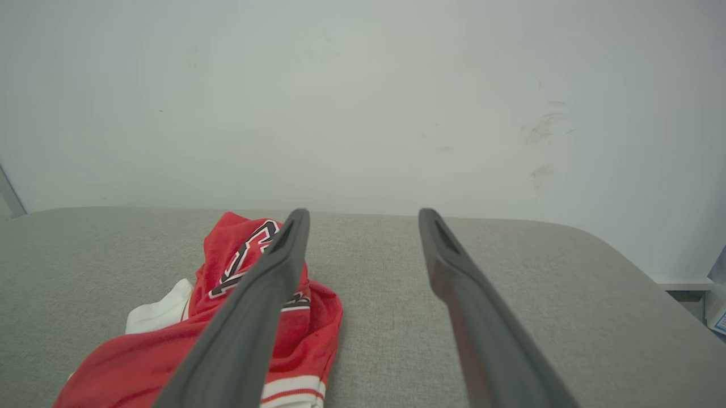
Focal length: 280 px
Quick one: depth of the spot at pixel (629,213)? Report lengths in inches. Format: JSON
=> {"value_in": 24.2}
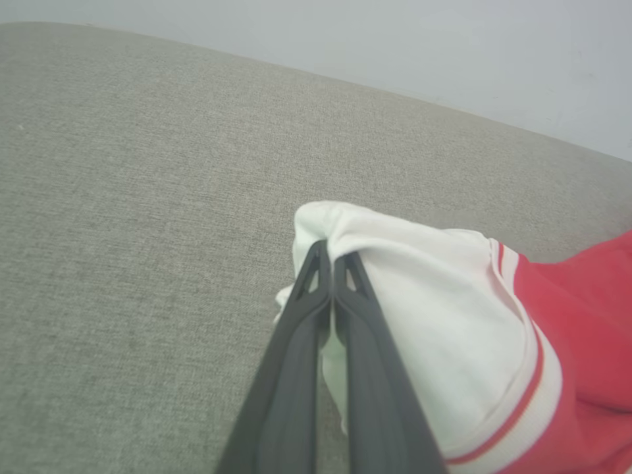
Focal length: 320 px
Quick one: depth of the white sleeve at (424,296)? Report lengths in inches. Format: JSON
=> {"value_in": 4.1}
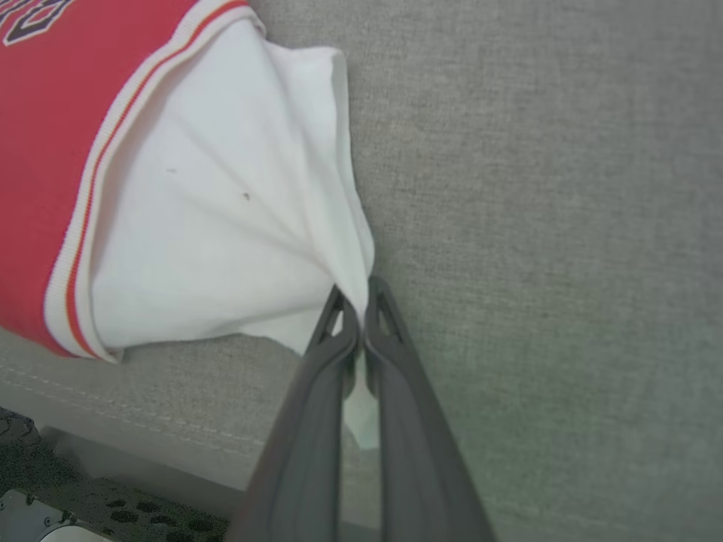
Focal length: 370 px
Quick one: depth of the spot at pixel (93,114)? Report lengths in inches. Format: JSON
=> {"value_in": 5.1}
